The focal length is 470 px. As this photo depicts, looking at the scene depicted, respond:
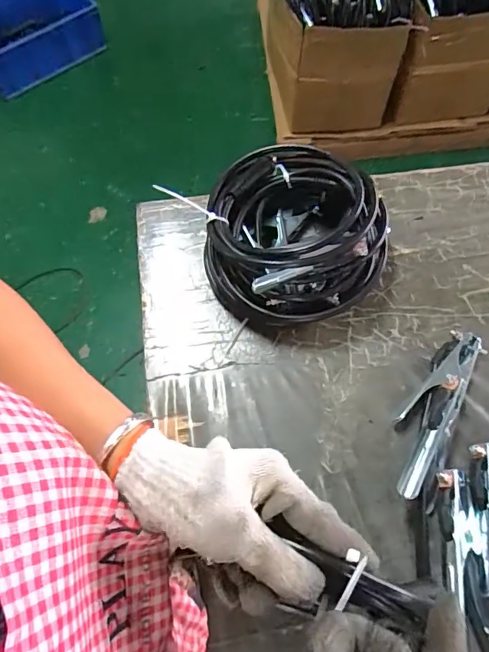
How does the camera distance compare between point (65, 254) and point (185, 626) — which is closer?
point (185, 626)

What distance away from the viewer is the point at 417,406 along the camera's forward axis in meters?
0.50

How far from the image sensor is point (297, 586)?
259 millimetres

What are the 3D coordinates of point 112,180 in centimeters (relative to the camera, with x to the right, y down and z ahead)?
(-44.1, -49.8, 164.2)

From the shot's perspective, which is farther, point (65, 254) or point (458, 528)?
point (65, 254)

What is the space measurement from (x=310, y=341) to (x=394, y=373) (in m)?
0.10

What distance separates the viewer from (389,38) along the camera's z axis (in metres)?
1.18

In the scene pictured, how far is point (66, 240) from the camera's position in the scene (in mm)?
1576

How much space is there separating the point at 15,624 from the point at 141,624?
0.12 m

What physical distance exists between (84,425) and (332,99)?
52.21 inches

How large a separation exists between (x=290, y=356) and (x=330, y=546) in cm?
28.0

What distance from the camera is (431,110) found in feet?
4.56

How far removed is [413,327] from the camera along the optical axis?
0.54 m

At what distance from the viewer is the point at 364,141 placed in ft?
4.92

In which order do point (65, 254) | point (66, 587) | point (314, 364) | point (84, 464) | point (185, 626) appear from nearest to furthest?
point (66, 587) < point (84, 464) < point (185, 626) < point (314, 364) < point (65, 254)

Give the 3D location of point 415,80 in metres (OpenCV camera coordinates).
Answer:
(0.479, -0.682, 1.288)

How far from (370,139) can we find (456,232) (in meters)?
1.03

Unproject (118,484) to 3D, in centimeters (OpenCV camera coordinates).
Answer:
(-6.8, 8.8, 26.8)

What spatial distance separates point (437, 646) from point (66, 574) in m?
0.18

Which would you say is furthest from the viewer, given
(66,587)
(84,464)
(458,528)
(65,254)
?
(65,254)

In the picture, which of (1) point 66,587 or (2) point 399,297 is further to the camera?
(2) point 399,297

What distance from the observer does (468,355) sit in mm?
510

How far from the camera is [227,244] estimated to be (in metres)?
0.51
